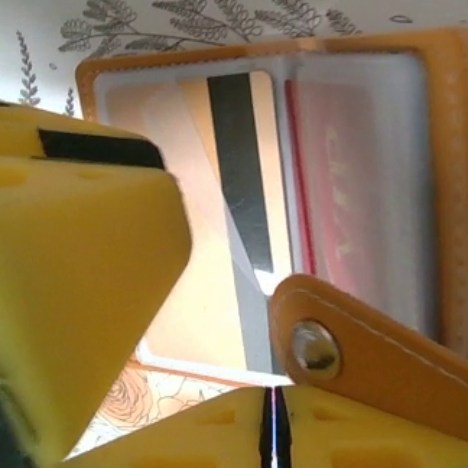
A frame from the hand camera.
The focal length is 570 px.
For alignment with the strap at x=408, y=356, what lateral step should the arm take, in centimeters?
right: 1.7cm
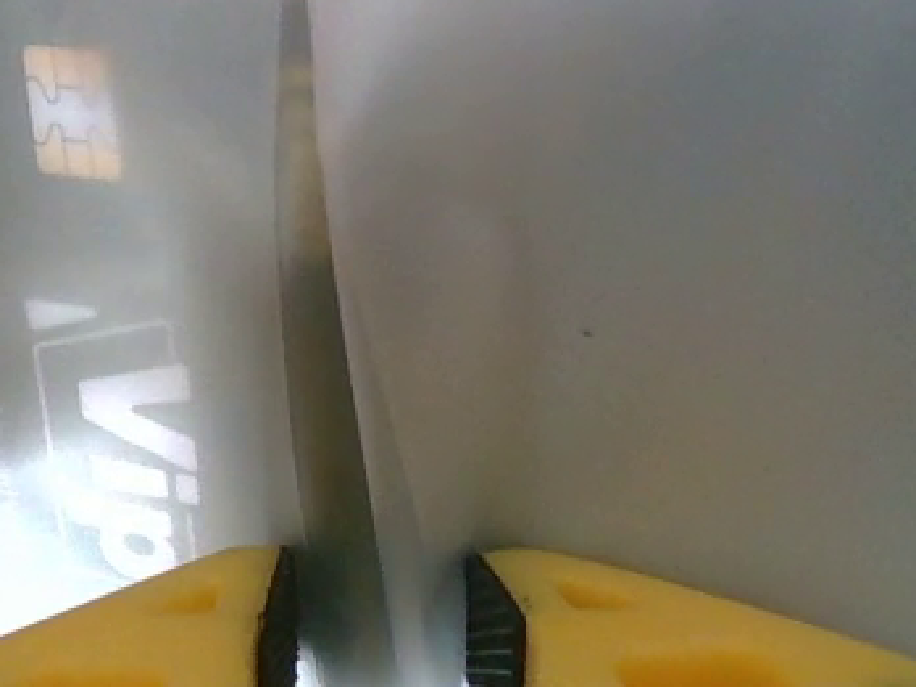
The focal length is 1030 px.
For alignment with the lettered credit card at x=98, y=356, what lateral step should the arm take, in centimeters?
left: 2.6cm
